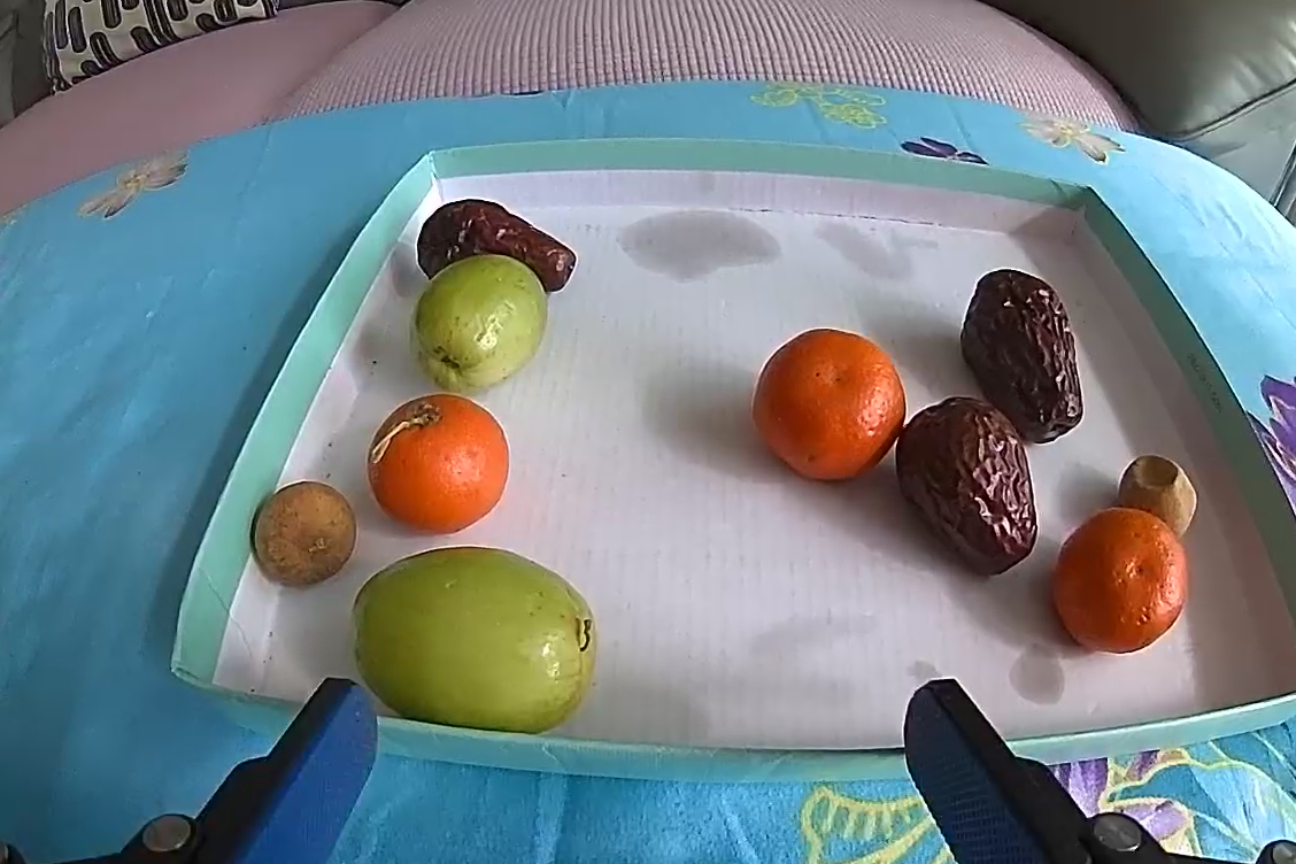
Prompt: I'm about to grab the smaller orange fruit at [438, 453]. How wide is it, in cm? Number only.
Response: 3.4

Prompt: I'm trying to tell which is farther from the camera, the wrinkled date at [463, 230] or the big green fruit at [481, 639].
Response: wrinkled date

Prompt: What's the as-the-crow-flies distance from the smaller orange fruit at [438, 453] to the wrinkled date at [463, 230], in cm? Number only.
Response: 10.1

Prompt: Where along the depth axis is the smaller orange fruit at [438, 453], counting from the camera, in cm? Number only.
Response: 16.1

